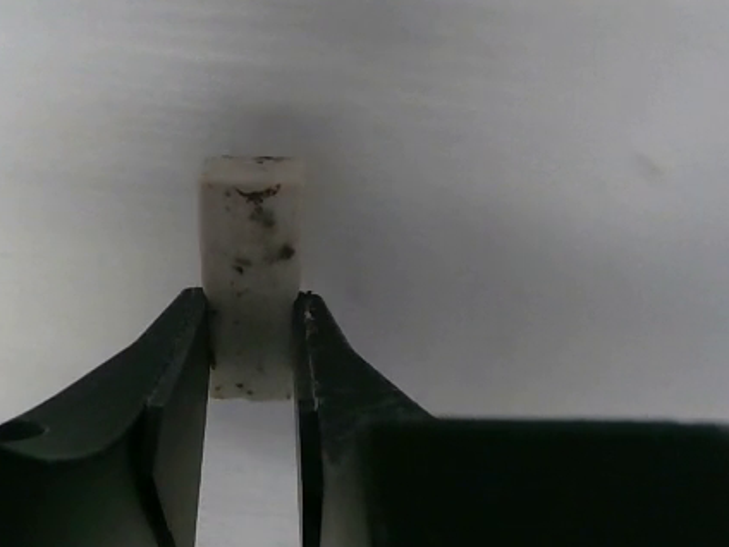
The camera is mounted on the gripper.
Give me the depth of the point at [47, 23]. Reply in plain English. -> The point at [47, 23] is at a depth of 125 mm.
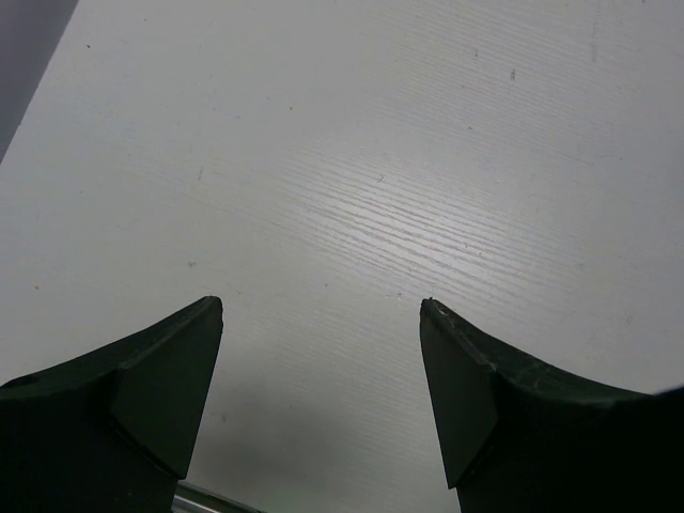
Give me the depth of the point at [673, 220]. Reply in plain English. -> The point at [673, 220] is at a depth of 292 mm.
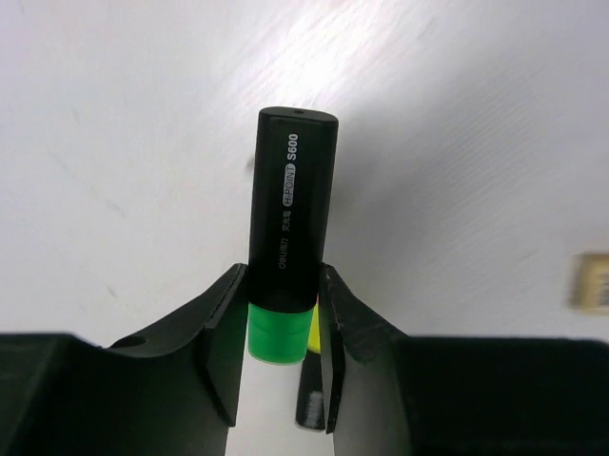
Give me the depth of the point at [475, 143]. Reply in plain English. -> The point at [475, 143] is at a depth of 203 mm.
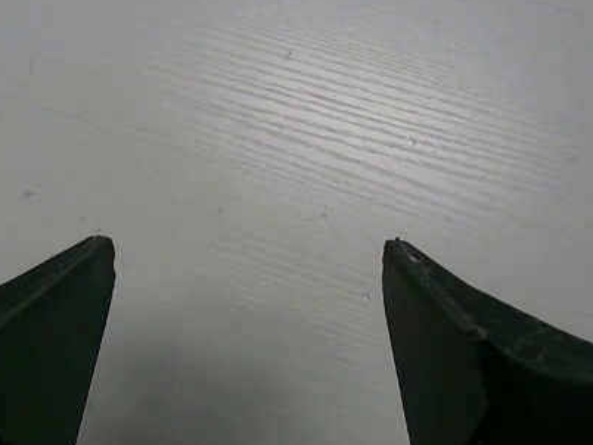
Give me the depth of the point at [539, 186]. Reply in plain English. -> The point at [539, 186] is at a depth of 290 mm.
